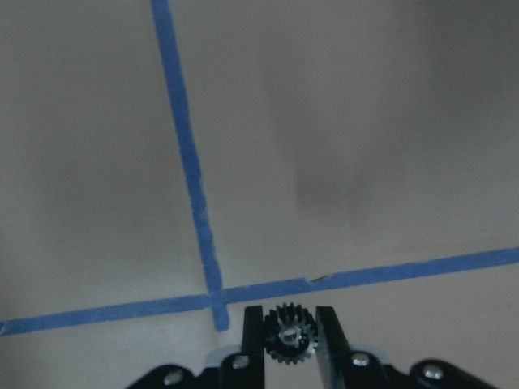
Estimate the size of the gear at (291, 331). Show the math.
True span ~ 2.2 cm
Edge pixels: (291, 303), (291, 362)
Span in pixels = 362 - 303 = 59 px
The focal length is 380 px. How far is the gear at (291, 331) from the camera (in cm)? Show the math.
Distance from the camera = focal length * true span / span in pixels = 380 * 2.2 / 59 = 14.2 cm
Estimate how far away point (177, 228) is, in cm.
22.5
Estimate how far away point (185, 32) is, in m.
0.205
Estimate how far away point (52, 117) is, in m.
0.215
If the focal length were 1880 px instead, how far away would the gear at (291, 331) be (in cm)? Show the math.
Distance from the camera = focal length * true span / span in pixels = 1880 * 2.2 / 59 = 70.1 cm
